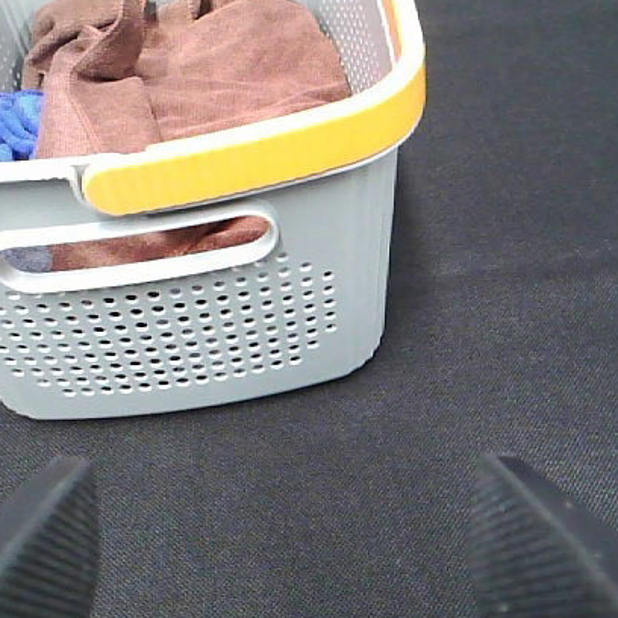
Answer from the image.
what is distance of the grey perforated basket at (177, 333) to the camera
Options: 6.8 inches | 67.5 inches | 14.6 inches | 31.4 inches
14.6 inches
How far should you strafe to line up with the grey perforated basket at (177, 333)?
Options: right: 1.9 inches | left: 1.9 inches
left: 1.9 inches
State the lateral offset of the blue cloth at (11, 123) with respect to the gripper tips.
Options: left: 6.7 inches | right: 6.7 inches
left: 6.7 inches
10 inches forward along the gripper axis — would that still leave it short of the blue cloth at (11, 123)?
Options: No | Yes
Yes
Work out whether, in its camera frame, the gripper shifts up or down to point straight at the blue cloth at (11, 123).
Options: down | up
up
